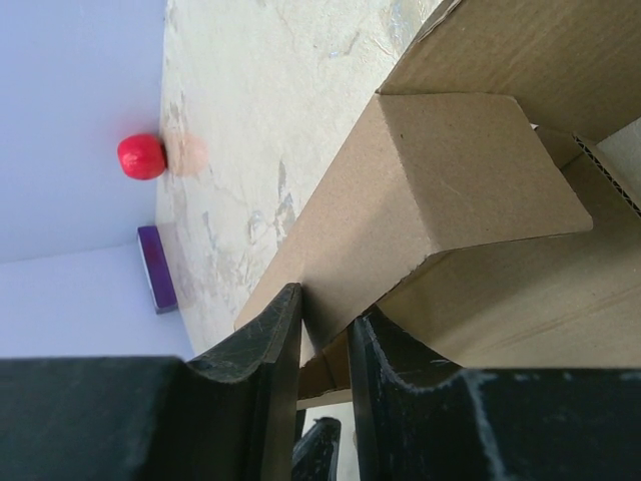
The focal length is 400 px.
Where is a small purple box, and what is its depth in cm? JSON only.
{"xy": [165, 303], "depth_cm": 81.1}
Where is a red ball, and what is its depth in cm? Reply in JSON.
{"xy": [141, 154], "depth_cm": 63.6}
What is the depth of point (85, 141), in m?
0.642
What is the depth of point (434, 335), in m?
0.220
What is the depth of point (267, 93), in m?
0.331
